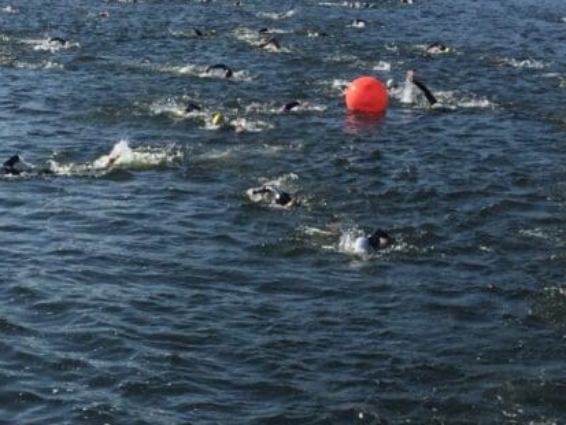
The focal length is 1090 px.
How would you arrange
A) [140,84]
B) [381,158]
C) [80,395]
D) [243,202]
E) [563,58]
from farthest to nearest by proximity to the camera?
[563,58]
[140,84]
[381,158]
[243,202]
[80,395]

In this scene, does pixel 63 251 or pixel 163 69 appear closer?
pixel 63 251

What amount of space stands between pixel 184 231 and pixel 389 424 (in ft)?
21.5

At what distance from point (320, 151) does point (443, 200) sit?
395 cm

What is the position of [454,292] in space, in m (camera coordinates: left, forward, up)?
(-2.31, 15.05, -1.08)

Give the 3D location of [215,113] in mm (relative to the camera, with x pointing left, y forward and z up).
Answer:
(1552, 25124, 2299)

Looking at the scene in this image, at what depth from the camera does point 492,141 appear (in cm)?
2403

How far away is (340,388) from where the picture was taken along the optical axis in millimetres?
12051

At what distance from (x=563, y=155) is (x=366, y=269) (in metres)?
8.61

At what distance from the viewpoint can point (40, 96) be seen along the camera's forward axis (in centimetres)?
2791

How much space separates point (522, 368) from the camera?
12.8 meters

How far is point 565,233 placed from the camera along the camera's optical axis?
17741 millimetres

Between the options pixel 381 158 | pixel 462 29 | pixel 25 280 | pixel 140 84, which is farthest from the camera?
pixel 462 29

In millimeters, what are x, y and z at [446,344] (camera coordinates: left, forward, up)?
(-1950, 13370, -1586)

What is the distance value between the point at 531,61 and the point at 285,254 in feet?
68.8

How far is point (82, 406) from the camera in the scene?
11.3 metres

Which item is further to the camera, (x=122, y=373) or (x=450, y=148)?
(x=450, y=148)

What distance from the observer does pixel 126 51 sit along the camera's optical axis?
118 ft

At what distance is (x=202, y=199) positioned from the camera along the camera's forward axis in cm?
1898

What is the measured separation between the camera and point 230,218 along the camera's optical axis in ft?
58.6

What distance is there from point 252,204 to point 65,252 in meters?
3.99

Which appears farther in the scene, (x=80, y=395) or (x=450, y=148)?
(x=450, y=148)

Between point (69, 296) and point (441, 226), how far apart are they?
21.9 feet
